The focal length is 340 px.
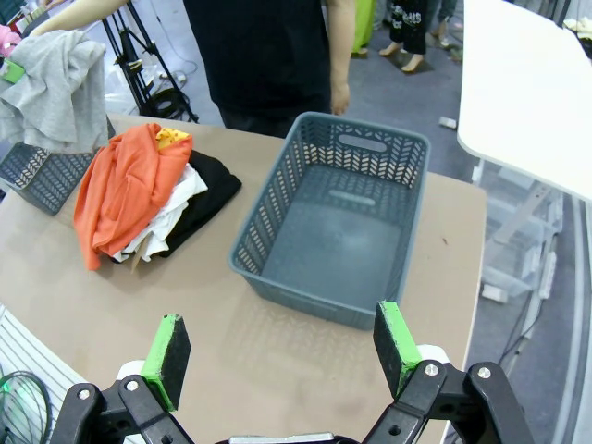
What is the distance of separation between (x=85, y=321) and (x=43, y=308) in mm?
132

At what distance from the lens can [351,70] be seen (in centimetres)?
219.7

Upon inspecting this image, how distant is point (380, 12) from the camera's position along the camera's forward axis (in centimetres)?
245.7

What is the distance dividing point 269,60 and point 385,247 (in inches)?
18.52

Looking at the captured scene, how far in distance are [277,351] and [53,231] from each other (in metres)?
0.58

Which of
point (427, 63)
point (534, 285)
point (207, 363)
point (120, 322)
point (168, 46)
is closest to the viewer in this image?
point (207, 363)

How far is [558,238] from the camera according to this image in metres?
1.43

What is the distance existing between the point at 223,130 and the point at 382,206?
15.32 inches

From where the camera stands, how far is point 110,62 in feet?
9.05

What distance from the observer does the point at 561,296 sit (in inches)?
50.39

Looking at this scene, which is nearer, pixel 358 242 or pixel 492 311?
pixel 358 242

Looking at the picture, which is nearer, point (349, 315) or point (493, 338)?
point (349, 315)

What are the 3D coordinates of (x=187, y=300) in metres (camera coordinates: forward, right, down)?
(0.536, -0.183, 0.117)

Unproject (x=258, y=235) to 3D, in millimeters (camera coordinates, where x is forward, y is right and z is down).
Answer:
(500, -57, 8)

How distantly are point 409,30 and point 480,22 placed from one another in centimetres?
118.4

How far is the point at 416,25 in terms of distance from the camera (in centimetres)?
191.3

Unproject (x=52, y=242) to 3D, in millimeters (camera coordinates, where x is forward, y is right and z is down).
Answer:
(622, -552, 29)

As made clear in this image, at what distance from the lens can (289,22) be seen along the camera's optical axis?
605 mm

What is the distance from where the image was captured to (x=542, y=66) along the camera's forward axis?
0.81 metres

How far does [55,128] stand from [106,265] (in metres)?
0.33

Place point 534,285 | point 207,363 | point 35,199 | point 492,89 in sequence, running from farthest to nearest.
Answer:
point 534,285 > point 492,89 > point 35,199 > point 207,363

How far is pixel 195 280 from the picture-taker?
0.55 metres

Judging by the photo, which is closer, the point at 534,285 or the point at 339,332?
the point at 339,332
